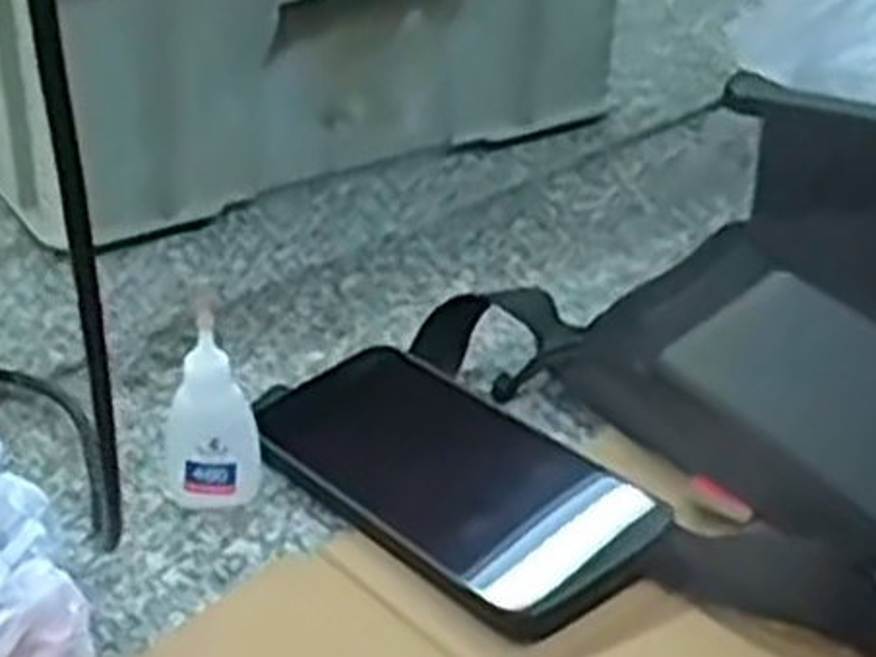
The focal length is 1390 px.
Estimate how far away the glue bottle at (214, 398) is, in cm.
51.4
